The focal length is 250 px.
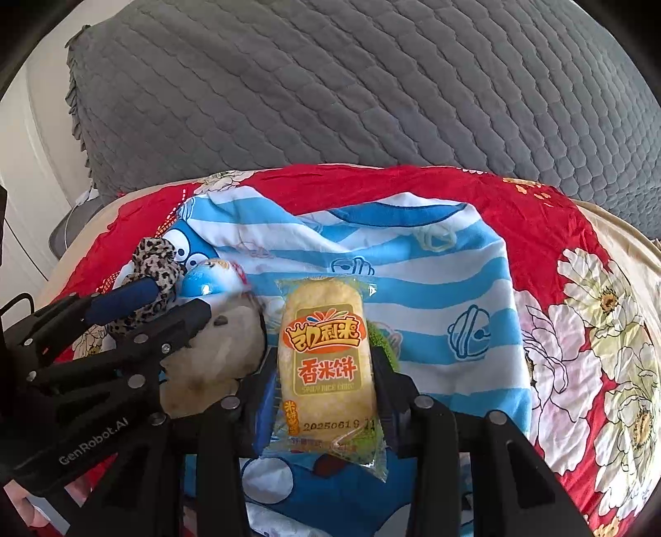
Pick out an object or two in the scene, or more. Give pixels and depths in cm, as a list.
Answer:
- yellow rice cake packet [324, 355]: 10.0 cm
- green scrunchie [382, 339]: 15.6 cm

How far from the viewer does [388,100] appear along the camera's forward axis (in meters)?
0.314

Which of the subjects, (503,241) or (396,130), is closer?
(503,241)

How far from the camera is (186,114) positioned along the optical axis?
0.342 metres

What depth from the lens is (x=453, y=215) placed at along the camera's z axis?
15.2 cm

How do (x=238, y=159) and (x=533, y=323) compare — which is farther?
(x=238, y=159)

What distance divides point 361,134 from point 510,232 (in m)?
0.280

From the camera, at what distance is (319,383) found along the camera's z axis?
9.4cm

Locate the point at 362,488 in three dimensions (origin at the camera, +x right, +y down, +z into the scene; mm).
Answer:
(19, 114, 110)

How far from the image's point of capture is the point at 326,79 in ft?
0.988

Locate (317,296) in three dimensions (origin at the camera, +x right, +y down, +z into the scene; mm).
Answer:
(-5, 4, 119)

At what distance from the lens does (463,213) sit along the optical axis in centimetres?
15.1

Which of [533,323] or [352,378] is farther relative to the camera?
[533,323]

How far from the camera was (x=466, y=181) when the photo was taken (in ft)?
0.893

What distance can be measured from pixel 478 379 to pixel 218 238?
0.746ft

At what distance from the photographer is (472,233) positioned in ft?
0.502

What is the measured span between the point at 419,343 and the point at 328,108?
1.239 ft

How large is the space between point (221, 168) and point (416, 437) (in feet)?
1.689
